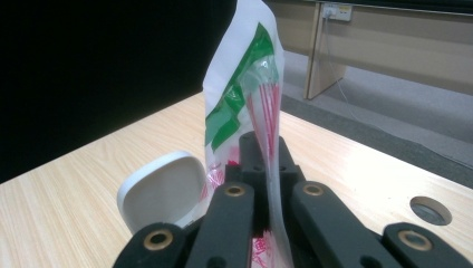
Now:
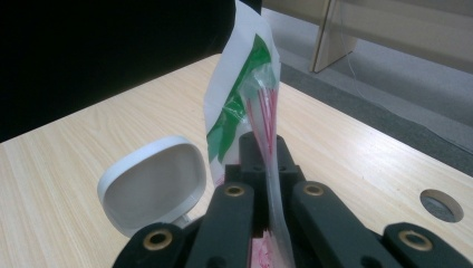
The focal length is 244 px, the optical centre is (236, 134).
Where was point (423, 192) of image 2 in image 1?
[412, 199]
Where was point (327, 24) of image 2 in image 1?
[316, 54]
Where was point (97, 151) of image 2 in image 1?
[106, 179]
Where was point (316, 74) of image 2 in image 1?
[310, 100]
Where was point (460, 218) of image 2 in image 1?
[449, 221]
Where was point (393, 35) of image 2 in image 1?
[378, 60]
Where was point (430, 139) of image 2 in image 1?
[427, 156]
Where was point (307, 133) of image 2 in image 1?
[301, 152]
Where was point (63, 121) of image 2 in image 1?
[73, 154]
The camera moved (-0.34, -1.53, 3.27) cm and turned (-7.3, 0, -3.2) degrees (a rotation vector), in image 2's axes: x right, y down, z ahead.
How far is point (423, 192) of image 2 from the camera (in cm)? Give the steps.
Same point in image 1: (412, 199)
Lens distortion: small
With the camera's turn undone = (412, 199) rotated by (7.3, 0, 3.2) degrees = (404, 176)
Disparity in x = 404 - 423 = -19 px
Pixels from centre = 404 - 236 = 168 px
Depth = (focal length * move right - pixels from centre * move ahead) / disparity = (244 * (-0.34) - 168 * 3.27) / (-19) = (-82.96 - 549.36) / (-19) = -632.32 / (-19) = 33.3 cm
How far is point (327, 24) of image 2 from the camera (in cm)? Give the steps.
Same point in image 1: (316, 54)
Lens distortion: small
With the camera's turn undone = (316, 54) rotated by (7.3, 0, 3.2) degrees = (326, 23)
Disparity in x = 326 - 327 = -1 px, too small to triangulate
Estimated depth ≈ 161.2 cm
